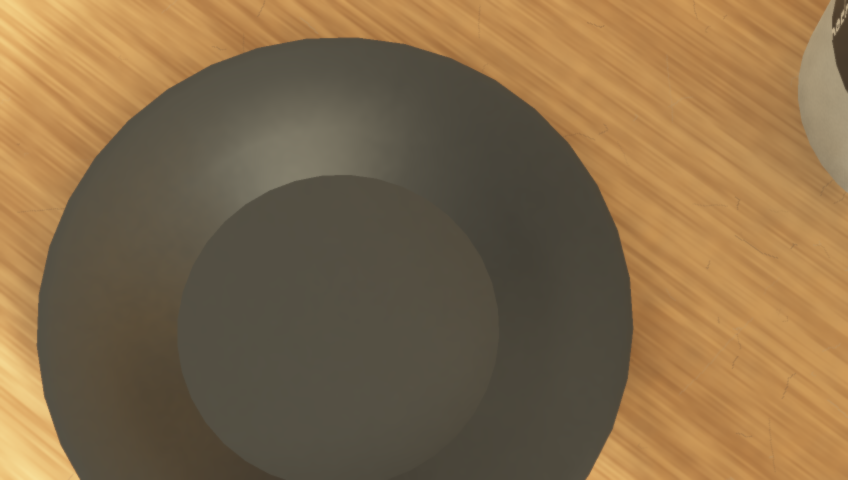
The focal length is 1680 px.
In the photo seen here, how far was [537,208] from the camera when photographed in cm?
43.4

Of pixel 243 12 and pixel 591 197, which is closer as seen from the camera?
pixel 591 197

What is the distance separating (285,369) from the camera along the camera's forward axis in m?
0.432

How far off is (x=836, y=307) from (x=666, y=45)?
8.5cm

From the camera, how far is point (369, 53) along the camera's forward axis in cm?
44.1

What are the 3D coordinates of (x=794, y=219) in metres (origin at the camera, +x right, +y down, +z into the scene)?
(0.099, -0.005, 0.448)

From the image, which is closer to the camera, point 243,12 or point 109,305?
point 109,305

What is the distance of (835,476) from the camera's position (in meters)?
0.428

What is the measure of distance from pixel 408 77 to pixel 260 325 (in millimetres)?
76

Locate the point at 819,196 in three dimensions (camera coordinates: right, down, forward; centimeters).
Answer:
(10.6, -1.2, 45.0)

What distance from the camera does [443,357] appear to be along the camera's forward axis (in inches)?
17.04

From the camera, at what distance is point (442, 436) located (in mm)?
427

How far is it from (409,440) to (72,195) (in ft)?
0.349

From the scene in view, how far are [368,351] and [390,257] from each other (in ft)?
0.085

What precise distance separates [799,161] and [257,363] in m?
0.155

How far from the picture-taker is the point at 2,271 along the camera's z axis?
443 mm

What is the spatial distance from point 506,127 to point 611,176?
3.5 centimetres

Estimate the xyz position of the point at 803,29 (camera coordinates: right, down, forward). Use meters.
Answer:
(0.105, -0.058, 0.464)

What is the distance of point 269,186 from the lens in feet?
1.462

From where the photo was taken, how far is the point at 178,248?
438 mm

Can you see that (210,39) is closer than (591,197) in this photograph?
No
